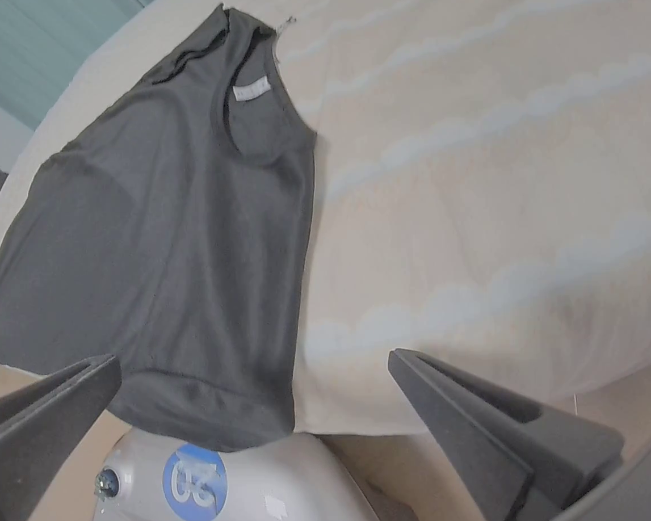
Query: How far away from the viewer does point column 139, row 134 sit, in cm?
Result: 27 cm.
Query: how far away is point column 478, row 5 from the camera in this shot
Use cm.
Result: 16 cm.
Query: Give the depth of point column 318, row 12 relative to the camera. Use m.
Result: 0.23 m.
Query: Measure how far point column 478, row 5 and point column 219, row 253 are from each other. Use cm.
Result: 26 cm.
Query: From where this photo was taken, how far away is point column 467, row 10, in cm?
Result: 17 cm.
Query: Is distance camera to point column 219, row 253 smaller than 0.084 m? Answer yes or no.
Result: No.
